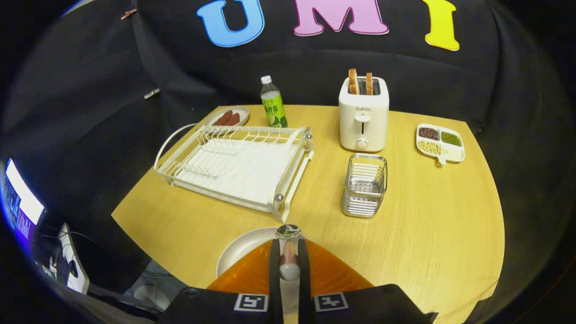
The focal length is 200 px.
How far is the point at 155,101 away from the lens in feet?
2.881

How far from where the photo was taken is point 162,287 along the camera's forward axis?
1061 millimetres

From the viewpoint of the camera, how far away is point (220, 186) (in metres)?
0.490

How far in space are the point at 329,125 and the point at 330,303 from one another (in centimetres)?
59.9

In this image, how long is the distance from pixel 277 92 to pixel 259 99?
338 mm

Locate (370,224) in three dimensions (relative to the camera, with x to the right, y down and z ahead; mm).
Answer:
(153, 134, 330)

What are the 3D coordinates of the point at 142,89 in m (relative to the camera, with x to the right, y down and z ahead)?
(-0.782, -0.442, 0.779)

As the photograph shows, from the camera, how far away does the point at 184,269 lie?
324 millimetres

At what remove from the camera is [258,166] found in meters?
0.513

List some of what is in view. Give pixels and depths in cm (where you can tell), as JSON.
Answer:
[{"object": "green bottle", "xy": [272, 103], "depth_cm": 55.9}, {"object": "metal mesh basket", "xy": [364, 186]}, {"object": "screen", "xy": [22, 200]}, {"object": "white toaster", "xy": [362, 115], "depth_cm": 40.9}, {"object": "white dish rack", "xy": [238, 164], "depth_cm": 54.1}, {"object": "spoon", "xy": [288, 232]}]

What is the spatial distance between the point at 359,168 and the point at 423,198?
0.162 metres

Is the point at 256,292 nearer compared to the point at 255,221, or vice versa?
the point at 256,292

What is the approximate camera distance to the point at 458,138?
40.7cm

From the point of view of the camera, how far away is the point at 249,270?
0.093m

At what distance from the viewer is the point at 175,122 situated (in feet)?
3.297

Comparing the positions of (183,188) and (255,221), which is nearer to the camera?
(255,221)

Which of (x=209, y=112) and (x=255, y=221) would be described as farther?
(x=209, y=112)

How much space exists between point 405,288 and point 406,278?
0.82 inches
